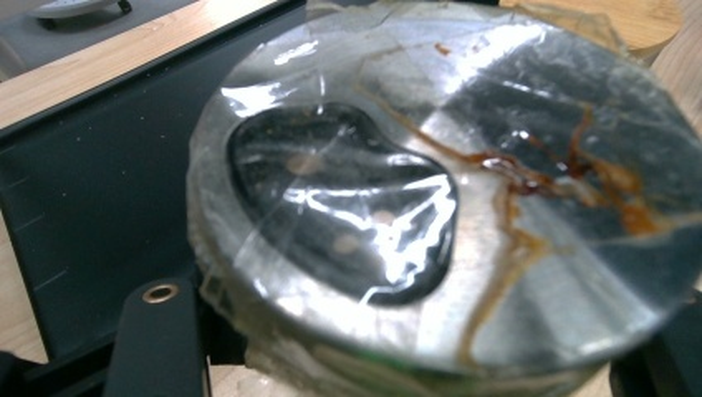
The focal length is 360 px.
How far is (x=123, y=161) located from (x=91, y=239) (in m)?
0.055

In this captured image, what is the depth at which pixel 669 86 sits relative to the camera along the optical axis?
0.243 m

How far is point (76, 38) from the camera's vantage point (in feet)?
4.555

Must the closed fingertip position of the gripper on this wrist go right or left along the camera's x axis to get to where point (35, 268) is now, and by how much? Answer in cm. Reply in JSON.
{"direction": "left", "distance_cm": 16.5}

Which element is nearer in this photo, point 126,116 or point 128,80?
point 126,116

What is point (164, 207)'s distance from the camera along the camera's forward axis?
194 millimetres

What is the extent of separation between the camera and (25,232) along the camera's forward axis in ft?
0.619

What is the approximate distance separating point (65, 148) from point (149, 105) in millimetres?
58

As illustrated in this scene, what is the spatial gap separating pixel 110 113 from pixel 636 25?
29.6 cm

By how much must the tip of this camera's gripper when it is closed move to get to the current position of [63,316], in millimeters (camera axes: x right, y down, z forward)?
(-138, 47, 46)

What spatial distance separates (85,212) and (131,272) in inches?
2.14

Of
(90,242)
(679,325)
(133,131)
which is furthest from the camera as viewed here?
(133,131)

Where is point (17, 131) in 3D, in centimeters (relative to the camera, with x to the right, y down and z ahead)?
(-21.9, -4.4, 23.5)

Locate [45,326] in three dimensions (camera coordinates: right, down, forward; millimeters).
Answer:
(-134, 57, 157)

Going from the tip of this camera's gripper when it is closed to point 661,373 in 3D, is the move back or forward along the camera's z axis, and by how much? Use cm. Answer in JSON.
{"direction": "back", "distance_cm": 5.6}

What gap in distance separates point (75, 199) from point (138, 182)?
0.035 metres

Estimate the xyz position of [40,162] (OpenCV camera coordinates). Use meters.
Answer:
(-0.191, -0.022, 0.220)

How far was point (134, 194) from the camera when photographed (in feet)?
0.657

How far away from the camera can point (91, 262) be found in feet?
0.575

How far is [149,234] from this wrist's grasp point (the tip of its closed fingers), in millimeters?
135

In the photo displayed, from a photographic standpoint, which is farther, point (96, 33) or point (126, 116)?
point (96, 33)

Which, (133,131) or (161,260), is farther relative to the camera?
(133,131)

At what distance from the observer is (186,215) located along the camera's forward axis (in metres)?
0.189

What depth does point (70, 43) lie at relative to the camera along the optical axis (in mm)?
1374

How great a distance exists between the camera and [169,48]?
1.034 feet

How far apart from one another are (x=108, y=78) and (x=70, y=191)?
13.7cm

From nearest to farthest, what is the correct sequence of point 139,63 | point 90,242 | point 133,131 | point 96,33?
point 90,242
point 133,131
point 139,63
point 96,33
